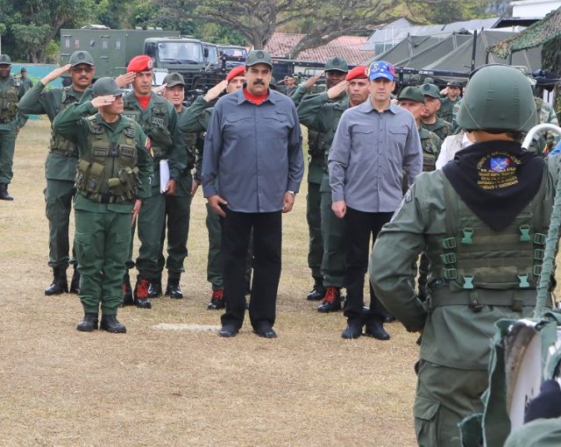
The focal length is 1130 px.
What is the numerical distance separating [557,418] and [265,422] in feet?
13.8

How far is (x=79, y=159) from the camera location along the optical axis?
8.62 metres

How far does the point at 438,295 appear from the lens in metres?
3.92

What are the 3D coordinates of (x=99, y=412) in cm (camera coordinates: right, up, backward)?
(-100, -105, -625)

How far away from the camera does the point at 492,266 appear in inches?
152

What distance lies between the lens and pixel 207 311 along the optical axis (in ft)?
30.5

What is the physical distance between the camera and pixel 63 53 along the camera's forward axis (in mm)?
38344

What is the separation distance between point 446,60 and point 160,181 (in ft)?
49.8

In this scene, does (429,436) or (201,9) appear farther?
(201,9)

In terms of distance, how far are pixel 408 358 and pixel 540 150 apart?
1759 mm

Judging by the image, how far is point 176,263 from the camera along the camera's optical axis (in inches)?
390

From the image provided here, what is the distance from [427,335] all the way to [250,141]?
13.7 ft

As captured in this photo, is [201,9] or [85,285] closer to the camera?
[85,285]

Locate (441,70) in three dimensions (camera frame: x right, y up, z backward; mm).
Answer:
(3229, 3071, -22625)

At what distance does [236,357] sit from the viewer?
25.0 ft

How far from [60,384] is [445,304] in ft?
11.7

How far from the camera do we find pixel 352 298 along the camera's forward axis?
8242mm

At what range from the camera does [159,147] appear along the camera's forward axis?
936 cm

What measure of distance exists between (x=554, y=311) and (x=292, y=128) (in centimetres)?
547

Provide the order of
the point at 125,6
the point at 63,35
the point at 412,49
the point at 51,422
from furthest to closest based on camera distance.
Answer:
the point at 125,6
the point at 63,35
the point at 412,49
the point at 51,422

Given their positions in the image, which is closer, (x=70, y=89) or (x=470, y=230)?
(x=470, y=230)

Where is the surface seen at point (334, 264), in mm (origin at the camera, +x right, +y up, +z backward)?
(449, -339, -9383)

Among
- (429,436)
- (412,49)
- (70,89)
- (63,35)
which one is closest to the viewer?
(429,436)
